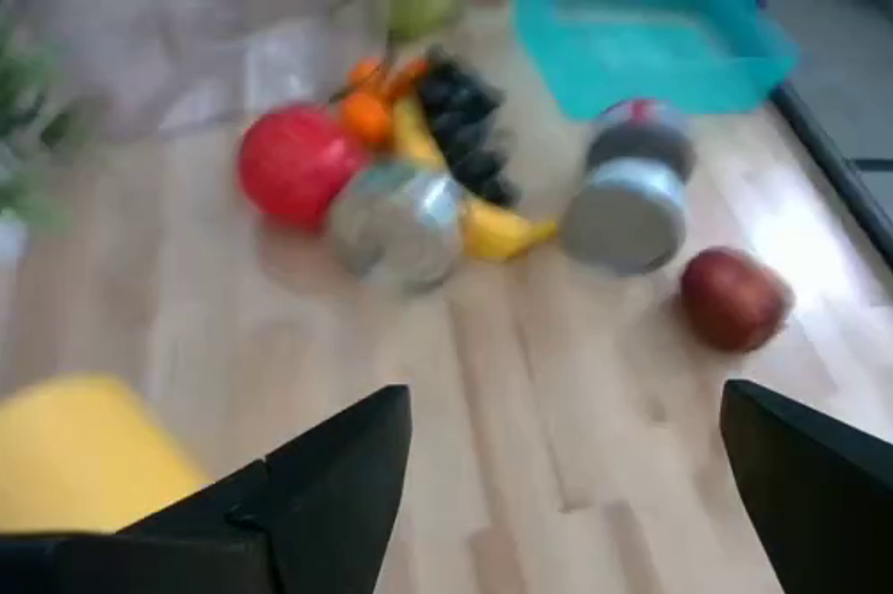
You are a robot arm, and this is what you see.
Say whether the red fruit is less than 20 centimetres from the pincer tips. Answer in JSON.
Answer: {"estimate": false}
what's the side-to-side gap from the fingers to the banana
[cm] Answer in JSON. Count right as positive.
Answer: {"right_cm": -3.6}
Tell me the sideways offset of the apple relative to the end effector. [cm] Answer in JSON. Positive means right.
Answer: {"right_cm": 12.5}
Measured only along the gripper's pointing direction, how far away from the fingertips is the apple, in cm? Answer in JSON.
Answer: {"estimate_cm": 26.9}
Along the approach vector, what's the offset from the TCP to the banana, in cm? Answer in JSON.
Answer: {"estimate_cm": 31.5}
